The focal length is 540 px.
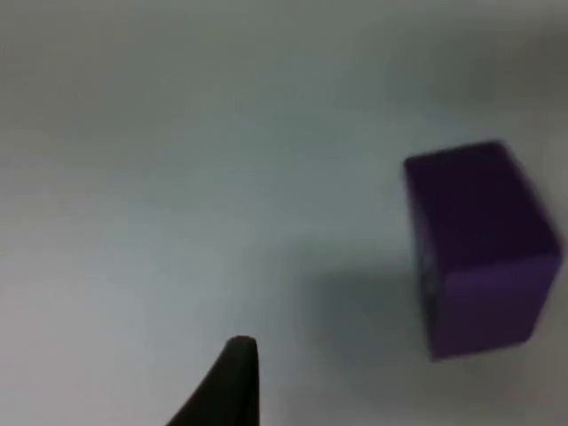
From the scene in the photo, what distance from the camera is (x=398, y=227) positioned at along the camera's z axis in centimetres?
16.2

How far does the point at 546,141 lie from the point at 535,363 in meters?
0.07

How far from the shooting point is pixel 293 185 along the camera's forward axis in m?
0.16

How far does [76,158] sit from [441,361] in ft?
0.40

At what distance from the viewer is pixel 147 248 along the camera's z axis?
15.9 centimetres

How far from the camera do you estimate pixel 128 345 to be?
0.16m

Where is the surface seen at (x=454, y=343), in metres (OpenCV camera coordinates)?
(0.048, 0.032, 0.153)

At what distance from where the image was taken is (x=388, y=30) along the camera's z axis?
15.5cm

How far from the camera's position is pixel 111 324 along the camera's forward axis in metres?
0.16

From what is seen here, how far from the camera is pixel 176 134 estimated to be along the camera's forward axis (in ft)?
0.52

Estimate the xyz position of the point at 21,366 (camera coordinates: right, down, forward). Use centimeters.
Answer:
(-7.6, 4.0, 15.9)

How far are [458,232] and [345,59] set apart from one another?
0.06m

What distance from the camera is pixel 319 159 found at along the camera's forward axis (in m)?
0.16

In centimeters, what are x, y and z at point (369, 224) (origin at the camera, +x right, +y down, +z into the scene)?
(2.6, -0.1, 16.1)

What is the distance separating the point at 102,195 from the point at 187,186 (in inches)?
0.97

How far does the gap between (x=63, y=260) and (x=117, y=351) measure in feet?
0.10

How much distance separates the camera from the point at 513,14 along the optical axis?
0.513ft
